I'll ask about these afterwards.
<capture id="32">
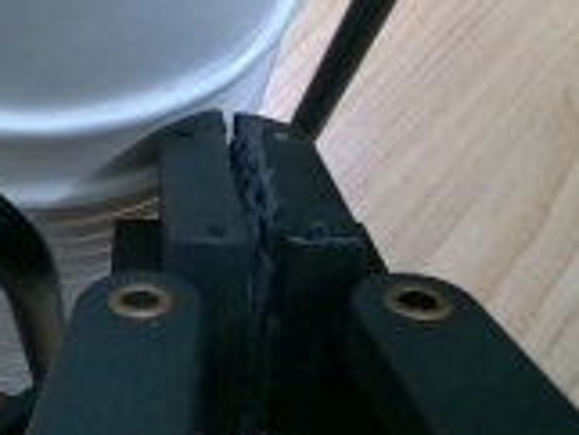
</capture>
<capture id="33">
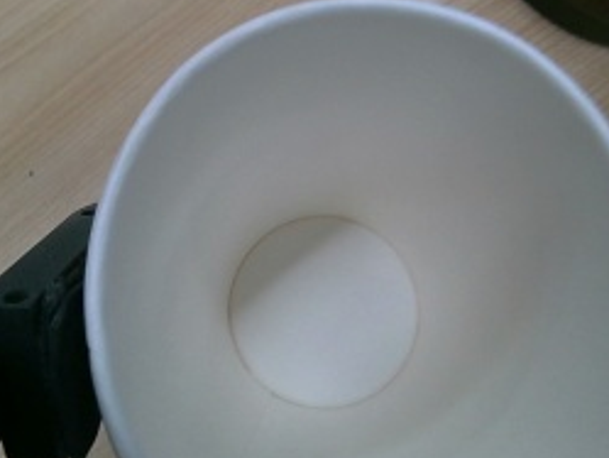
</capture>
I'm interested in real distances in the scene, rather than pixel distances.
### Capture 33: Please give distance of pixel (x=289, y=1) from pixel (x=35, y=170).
0.097 metres

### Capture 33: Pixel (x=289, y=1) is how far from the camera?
0.175 metres

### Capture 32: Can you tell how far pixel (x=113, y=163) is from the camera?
0.085 metres

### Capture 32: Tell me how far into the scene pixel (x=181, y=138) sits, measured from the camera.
0.086 metres

